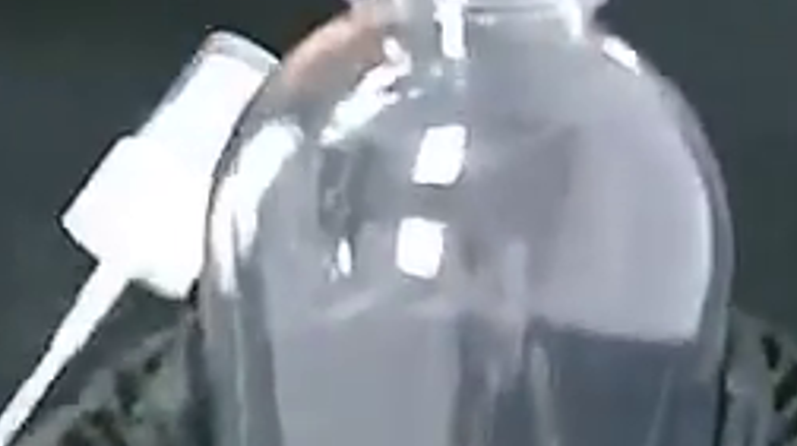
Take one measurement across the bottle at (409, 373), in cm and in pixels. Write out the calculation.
Real size ≈ 5.0 cm
Edges: (207, 373), (719, 373)
Size in the image = 719 - 207 = 512 px
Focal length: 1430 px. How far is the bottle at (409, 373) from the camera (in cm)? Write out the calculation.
Depth = focal length · real size / size in the image = 1430 · 5.0 / 512 = 14.0 cm
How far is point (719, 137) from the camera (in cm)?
28.0
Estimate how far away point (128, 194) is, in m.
0.237
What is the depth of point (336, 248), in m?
0.131
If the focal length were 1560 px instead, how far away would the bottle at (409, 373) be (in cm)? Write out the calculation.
Depth = focal length · real size / size in the image = 1560 · 5.0 / 512 = 15.2 cm
